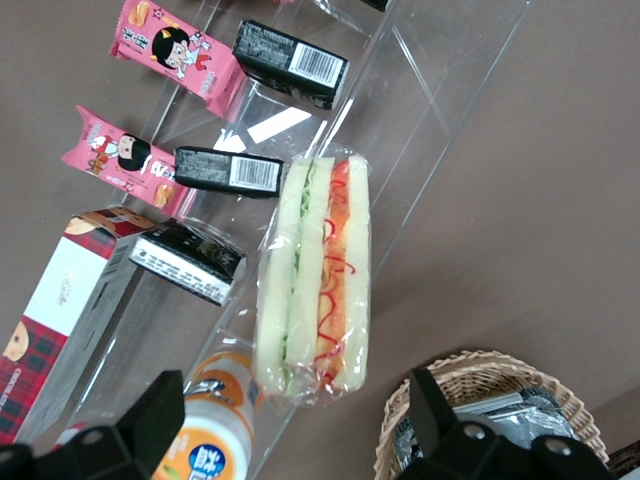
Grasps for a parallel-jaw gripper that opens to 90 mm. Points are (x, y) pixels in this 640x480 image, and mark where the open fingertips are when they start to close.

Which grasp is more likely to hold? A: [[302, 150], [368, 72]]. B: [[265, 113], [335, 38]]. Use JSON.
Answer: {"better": "B", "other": "blocked"}

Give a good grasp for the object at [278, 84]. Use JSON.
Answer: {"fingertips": [[281, 107], [306, 38]]}

